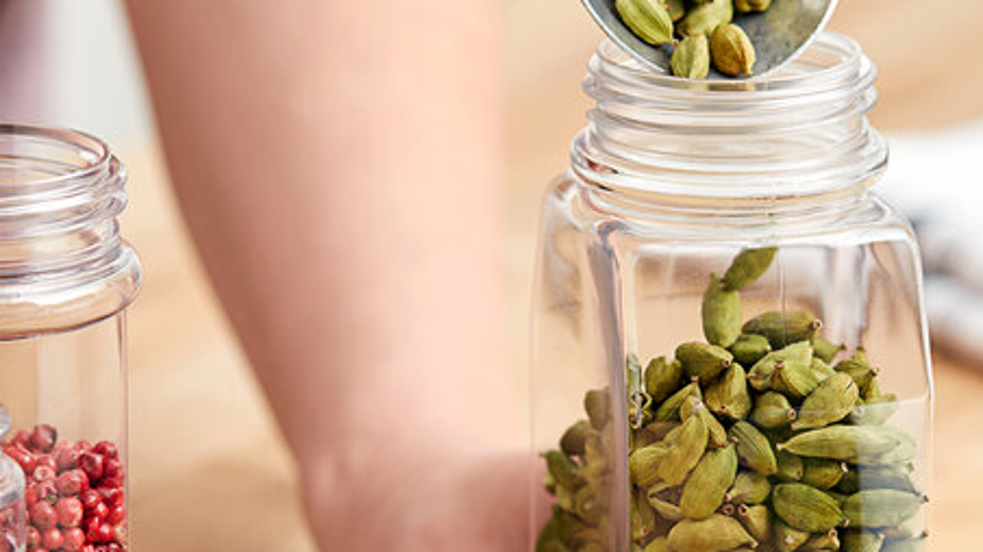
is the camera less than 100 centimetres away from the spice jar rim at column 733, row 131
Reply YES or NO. YES
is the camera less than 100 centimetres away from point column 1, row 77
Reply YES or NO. YES
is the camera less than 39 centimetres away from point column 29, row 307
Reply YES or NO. NO
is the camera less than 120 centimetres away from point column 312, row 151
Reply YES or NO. YES
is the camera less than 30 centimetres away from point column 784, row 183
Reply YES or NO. NO
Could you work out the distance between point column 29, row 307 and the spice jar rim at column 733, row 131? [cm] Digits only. 11.8
